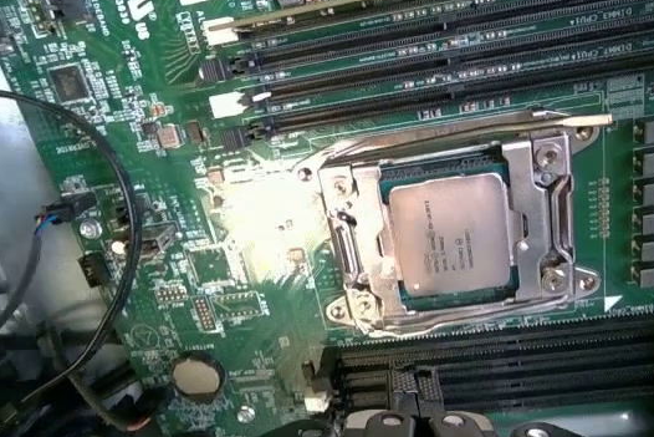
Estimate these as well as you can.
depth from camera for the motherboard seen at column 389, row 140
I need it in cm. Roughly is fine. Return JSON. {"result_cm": 16}
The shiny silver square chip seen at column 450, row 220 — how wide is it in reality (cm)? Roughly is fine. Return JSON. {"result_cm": 4}
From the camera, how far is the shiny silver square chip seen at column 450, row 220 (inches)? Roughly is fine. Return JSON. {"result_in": 7}
